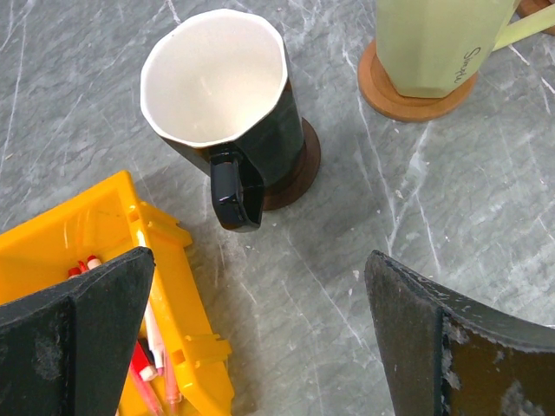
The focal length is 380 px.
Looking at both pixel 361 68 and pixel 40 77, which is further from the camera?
pixel 40 77

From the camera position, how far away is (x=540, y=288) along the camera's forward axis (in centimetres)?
24.1

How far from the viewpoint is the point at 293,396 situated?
25.3 centimetres

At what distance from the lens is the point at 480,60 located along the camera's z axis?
0.24 meters

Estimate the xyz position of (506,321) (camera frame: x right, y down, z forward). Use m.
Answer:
(0.049, 0.024, 0.080)

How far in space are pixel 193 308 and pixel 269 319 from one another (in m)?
0.06

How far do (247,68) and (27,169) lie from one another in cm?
26.6

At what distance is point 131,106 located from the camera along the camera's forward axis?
0.35 metres

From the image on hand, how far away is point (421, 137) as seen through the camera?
287mm

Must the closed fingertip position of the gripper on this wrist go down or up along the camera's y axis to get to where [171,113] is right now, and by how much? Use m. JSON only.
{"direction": "up", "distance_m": 0.074}

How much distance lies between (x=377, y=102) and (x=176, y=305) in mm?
211

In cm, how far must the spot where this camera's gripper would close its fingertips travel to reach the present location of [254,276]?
13.8

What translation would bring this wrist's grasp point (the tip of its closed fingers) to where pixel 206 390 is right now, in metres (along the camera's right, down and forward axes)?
(-0.030, 0.081, 0.052)

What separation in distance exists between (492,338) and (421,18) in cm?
19.0

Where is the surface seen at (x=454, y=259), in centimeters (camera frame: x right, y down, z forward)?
(12.2, 3.5, 25.7)

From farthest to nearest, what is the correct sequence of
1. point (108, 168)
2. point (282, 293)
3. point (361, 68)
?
point (108, 168), point (361, 68), point (282, 293)

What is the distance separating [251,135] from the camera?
0.19 m

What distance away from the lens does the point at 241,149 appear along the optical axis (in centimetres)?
19.4

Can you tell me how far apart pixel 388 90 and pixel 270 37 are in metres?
0.13

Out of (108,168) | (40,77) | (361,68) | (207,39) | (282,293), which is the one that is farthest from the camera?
(40,77)

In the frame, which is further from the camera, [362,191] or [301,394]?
[362,191]

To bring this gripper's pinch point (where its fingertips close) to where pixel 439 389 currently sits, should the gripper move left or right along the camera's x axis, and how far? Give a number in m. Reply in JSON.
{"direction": "right", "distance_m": 0.045}

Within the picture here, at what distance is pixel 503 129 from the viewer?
0.904ft

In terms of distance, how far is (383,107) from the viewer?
293 millimetres

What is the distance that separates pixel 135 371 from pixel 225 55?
0.23m

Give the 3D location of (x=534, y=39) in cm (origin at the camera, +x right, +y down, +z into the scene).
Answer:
(20.0, -13.1, 29.1)

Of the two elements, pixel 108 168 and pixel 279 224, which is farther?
pixel 108 168
